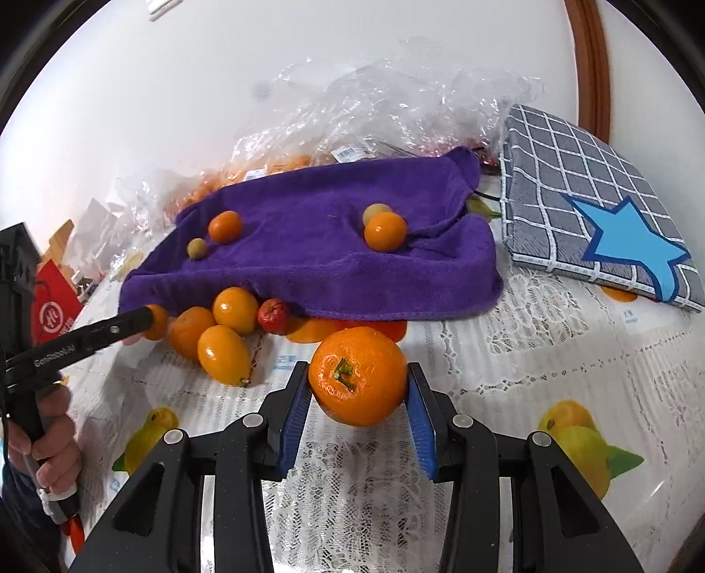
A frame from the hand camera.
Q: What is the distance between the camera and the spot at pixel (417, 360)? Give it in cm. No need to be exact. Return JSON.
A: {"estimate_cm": 15}
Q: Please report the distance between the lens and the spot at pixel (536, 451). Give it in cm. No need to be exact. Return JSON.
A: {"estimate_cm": 6}
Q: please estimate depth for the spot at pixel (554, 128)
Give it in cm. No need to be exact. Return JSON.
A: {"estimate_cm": 25}
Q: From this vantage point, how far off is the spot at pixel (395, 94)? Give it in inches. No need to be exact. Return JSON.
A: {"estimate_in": 12}
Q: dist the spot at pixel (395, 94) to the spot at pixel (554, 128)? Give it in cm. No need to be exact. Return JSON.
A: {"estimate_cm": 23}
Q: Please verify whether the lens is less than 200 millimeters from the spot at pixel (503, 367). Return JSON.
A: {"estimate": true}
